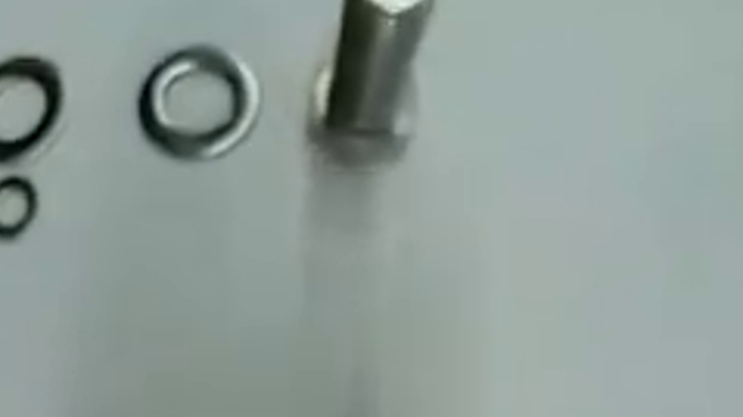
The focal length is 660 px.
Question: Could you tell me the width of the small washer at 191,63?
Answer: 3.4 cm

